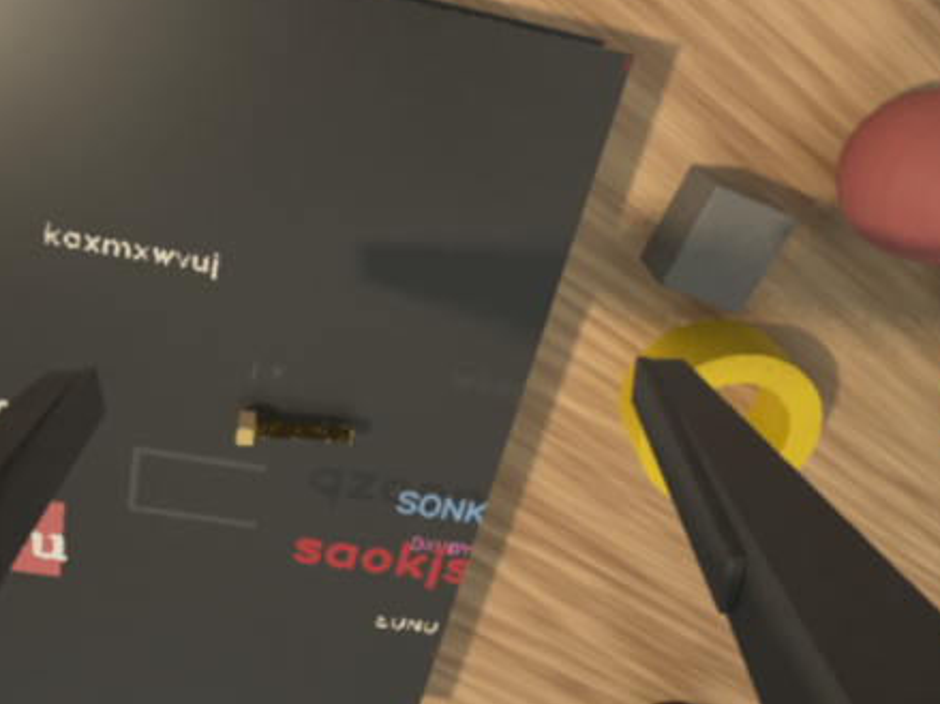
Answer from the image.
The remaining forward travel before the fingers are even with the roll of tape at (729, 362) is 6.6 centimetres.
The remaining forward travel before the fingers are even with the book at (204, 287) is 5.7 centimetres.
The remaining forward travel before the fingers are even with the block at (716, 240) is 6.9 centimetres.
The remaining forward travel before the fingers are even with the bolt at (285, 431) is 5.1 centimetres.
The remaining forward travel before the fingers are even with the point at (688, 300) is 8.5 centimetres.
